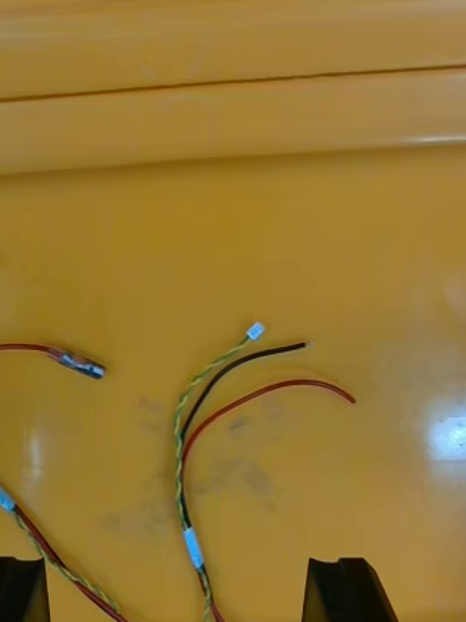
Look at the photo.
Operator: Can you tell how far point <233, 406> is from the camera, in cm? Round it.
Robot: It's about 22 cm away.
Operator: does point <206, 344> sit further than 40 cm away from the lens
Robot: No
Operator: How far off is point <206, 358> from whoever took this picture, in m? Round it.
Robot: 0.21 m, roughly.
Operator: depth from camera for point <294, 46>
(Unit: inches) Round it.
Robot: Depth: 4 in.
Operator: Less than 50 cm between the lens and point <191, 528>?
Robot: Yes
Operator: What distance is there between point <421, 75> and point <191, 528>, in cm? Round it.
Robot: Just about 20 cm.
